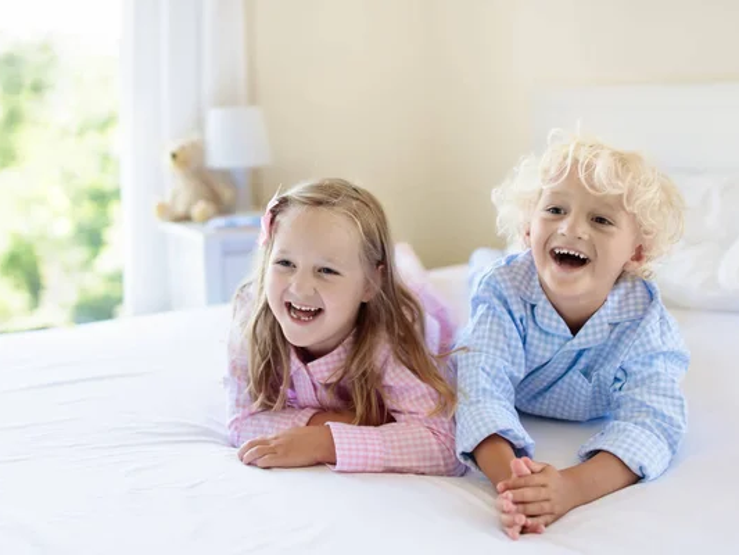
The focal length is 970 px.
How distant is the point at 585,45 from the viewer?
3.12 m

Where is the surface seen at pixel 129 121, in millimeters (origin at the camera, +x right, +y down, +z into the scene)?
(-822, -535, 3329)

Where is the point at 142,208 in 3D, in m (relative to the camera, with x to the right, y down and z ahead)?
(-0.79, -0.24, 3.38)

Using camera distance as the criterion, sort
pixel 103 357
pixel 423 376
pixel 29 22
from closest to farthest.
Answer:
pixel 423 376 → pixel 103 357 → pixel 29 22

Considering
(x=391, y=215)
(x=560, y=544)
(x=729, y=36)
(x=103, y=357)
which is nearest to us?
(x=560, y=544)

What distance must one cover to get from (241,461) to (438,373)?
13.6 inches

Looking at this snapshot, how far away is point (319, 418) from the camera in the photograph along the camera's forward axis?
5.18 feet

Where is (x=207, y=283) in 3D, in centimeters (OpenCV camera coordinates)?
(-52, 2, 314)

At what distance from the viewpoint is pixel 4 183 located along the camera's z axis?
340 centimetres

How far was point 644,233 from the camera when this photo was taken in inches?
63.7

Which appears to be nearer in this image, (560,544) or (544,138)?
(560,544)

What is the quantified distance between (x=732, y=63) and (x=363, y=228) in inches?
64.9

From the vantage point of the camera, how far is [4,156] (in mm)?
3384

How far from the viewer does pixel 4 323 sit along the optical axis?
11.6ft

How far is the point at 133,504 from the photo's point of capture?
1285 mm

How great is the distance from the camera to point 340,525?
1.22m

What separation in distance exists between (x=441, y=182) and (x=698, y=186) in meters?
1.43

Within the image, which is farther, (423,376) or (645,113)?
(645,113)

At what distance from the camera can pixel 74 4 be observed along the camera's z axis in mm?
3306

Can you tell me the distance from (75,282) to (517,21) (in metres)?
1.85

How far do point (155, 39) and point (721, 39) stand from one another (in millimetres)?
1829

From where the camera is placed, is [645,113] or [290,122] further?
[290,122]

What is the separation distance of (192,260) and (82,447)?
1776 mm
